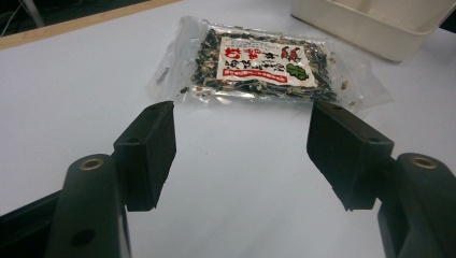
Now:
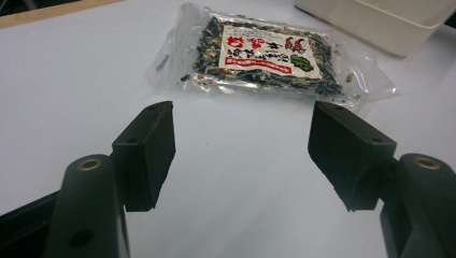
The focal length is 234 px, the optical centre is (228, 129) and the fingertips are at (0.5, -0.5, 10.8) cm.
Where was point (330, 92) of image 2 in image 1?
[325, 100]
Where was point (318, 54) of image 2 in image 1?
[314, 62]
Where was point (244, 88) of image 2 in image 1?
[241, 98]
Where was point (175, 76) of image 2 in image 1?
[175, 89]
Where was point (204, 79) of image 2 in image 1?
[203, 90]
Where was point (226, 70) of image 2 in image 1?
[224, 81]
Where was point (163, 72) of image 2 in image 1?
[163, 85]
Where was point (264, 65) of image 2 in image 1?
[260, 75]
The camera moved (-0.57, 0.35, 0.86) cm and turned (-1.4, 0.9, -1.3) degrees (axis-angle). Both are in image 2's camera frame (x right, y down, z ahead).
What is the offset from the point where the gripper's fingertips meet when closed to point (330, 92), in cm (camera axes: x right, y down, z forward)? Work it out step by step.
Match in image 1: (325, 100)
Lens distortion: small
With the camera's turn undone = (325, 100) rotated by (1.4, -0.9, 1.3) degrees = (322, 97)
Disparity in x = 322 - 330 = -8 px, too small to triangulate
Depth by eye ≈ 25.3 cm
Right of the camera ≈ 11.2 cm
Down from the camera ≈ -4.0 cm
Offset = (right, down, depth) - fingertips = (11.2, -4.0, 25.3) - (0.5, -0.5, 10.8) = (10.7, -3.5, 14.5) cm
Between the fingers? no
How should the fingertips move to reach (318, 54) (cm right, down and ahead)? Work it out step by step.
Match in image 1: (314, 62)
Lens distortion: small
With the camera's turn undone = (314, 62) rotated by (1.4, -0.9, 1.3) degrees = (312, 58)
Disparity in x = 312 - 318 = -6 px, too small to triangulate
Depth by eye ≈ 30.6 cm
Right of the camera ≈ 11.9 cm
Down from the camera ≈ -9.9 cm
Offset = (right, down, depth) - fingertips = (11.9, -9.9, 30.6) - (0.5, -0.5, 10.8) = (11.4, -9.4, 19.8) cm
Between the fingers? no
